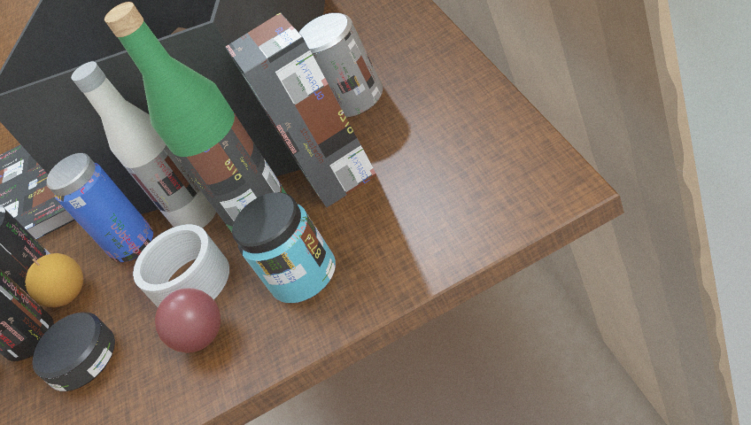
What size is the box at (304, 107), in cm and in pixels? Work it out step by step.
Real span ≈ 20.8 cm
Edges: (255, 28), (354, 189)
Span in pixels = √((354 - 255)² + (189 - 28)²) = 189 px
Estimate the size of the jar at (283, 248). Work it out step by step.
Real span ≈ 11.2 cm
Edges: (252, 201), (314, 294)
Span in pixels = √((314 - 252)² + (294 - 201)²) = 112 px
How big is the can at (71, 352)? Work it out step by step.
Real span ≈ 8.2 cm
Edges: (45, 380), (102, 322)
Span in pixels = √((102 - 45)² + (380 - 322)²) = 81 px
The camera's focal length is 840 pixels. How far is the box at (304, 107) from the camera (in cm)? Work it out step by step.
Depth = focal length · real span / span in pixels = 840 · 20.8 / 189 = 92.4 cm
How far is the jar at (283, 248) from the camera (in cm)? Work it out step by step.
Depth = focal length · real span / span in pixels = 840 · 11.2 / 112 = 84.0 cm
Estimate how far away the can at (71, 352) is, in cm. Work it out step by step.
Depth = focal length · real span / span in pixels = 840 · 8.2 / 81 = 85.0 cm
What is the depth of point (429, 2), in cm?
116.2
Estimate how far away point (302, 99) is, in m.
0.861
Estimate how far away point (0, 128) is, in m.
1.403
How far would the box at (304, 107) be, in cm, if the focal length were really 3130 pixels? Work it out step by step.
Depth = focal length · real span / span in pixels = 3130 · 20.8 / 189 = 344.5 cm
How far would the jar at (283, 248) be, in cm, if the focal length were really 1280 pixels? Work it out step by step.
Depth = focal length · real span / span in pixels = 1280 · 11.2 / 112 = 128.0 cm
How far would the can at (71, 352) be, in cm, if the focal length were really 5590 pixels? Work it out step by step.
Depth = focal length · real span / span in pixels = 5590 · 8.2 / 81 = 565.9 cm
